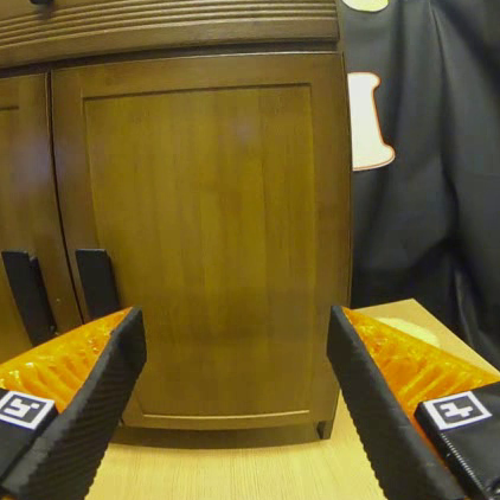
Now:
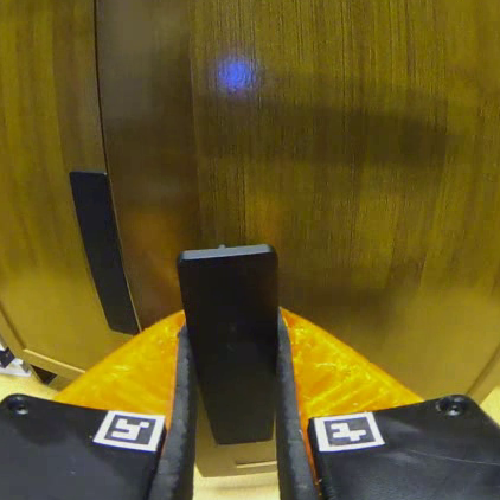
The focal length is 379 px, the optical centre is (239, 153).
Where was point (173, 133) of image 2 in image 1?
[63, 183]
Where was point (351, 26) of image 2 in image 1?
[125, 140]
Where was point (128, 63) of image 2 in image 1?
[46, 157]
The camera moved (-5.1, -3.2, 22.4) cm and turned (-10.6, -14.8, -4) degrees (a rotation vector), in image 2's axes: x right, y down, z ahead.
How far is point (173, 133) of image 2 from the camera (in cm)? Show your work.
In image 1: (63, 183)
Lens distortion: too large to triangulate
Depth by eye ≈ 13.4 cm
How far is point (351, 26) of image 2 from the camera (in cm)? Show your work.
In image 1: (125, 140)
Lens distortion: too large to triangulate
Depth by eye ≈ 12.0 cm
